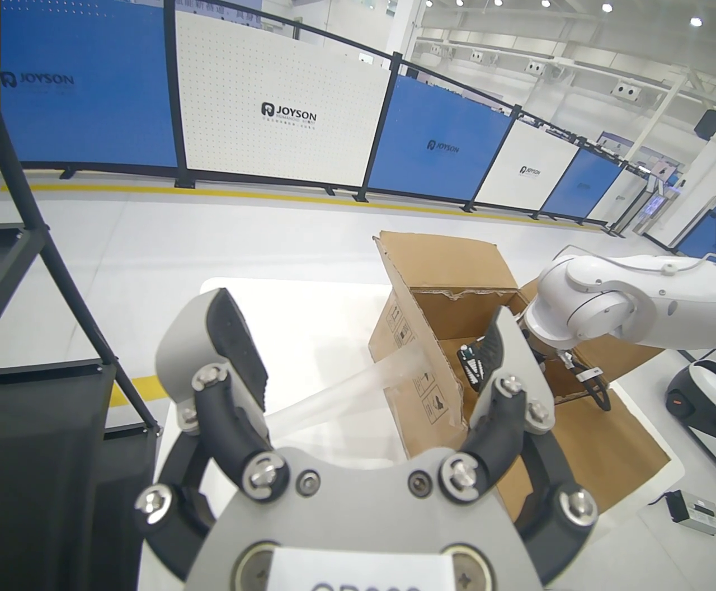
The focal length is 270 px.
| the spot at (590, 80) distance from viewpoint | 14.5 feet |
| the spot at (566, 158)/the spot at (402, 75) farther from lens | the spot at (566, 158) |
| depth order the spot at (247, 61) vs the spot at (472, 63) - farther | the spot at (472, 63) |
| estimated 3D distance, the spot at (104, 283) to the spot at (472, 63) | 19.2 feet |
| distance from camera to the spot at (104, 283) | 3.9 feet |
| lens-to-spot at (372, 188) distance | 8.7 feet |
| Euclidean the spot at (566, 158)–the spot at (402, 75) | 8.1 feet |
